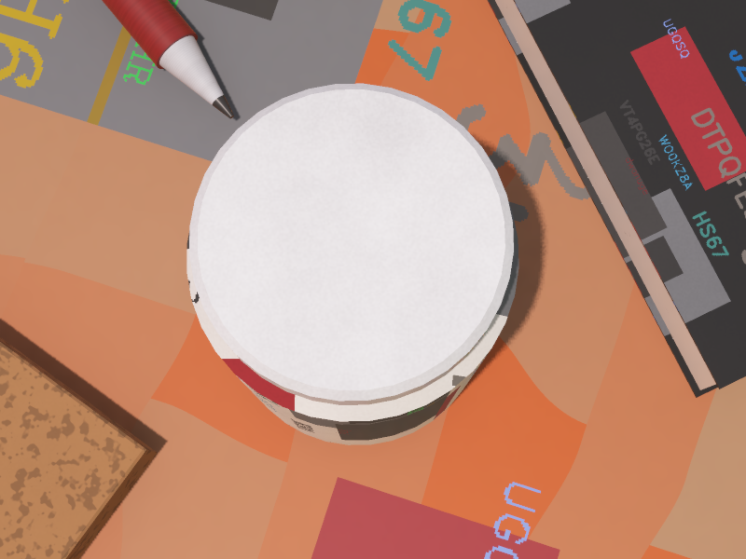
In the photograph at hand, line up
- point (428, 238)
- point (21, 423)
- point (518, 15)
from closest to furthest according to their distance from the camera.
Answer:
1. point (428, 238)
2. point (21, 423)
3. point (518, 15)

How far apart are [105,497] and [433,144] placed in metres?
0.154

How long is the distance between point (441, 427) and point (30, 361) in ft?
0.405

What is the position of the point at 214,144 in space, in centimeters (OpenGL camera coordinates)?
(-4.9, 4.2, -41.7)

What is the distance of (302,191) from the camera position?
286mm

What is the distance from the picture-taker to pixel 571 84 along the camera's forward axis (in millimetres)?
391

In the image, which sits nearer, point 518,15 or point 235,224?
point 235,224

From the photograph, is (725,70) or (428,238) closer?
(428,238)

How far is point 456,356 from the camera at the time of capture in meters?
0.281

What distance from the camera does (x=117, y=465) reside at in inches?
14.90

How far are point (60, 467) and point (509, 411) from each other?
132 mm

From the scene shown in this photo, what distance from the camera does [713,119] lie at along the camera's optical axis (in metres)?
0.389

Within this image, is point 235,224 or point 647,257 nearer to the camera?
point 235,224

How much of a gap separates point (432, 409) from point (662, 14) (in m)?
0.145

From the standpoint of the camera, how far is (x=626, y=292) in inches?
16.09

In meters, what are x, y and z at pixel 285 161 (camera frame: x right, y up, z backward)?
(-0.019, 0.025, -0.288)

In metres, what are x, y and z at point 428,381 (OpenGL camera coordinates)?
(0.012, -0.021, -0.281)

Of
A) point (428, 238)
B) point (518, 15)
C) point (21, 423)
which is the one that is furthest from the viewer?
point (518, 15)

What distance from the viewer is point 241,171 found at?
28.7cm

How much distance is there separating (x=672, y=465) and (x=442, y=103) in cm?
13.1

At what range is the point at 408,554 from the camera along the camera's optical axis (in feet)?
1.296

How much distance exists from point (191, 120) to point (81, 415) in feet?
0.325

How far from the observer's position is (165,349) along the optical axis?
1.331 ft
